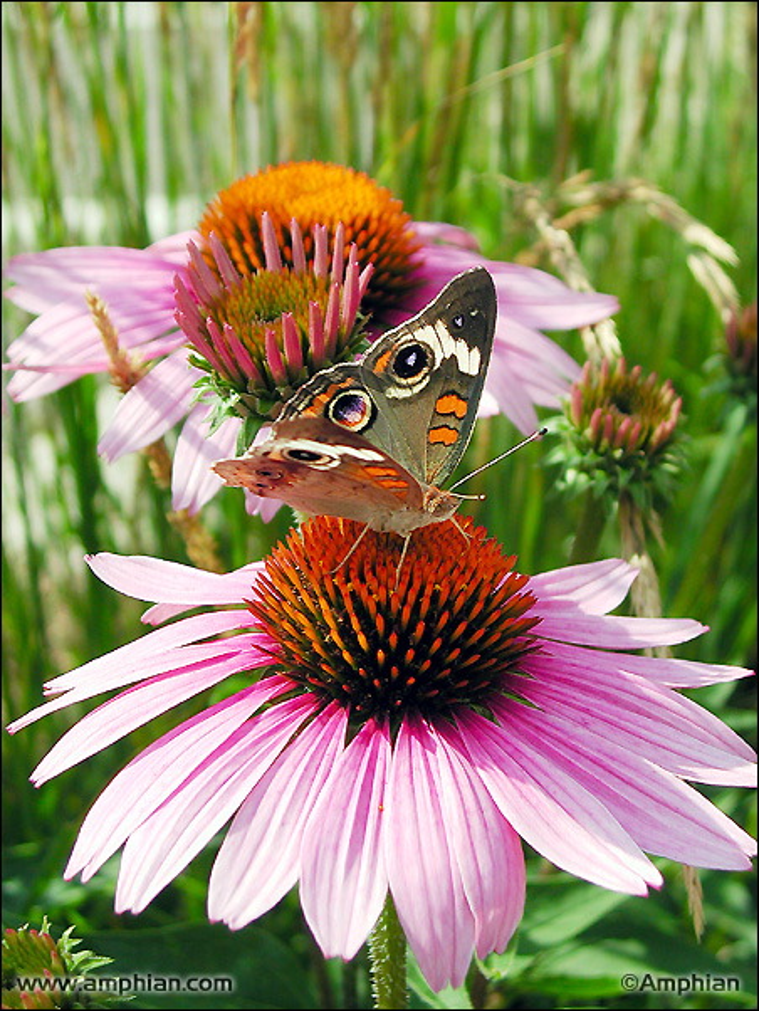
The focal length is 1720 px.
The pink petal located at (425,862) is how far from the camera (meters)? 0.195
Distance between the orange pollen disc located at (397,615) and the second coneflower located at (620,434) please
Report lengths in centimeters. 6.6
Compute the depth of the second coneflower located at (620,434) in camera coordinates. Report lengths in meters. 0.268
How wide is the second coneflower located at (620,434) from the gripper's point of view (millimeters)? 21
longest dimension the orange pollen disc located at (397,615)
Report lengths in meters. 0.036
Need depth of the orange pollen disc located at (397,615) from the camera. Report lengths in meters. 0.218
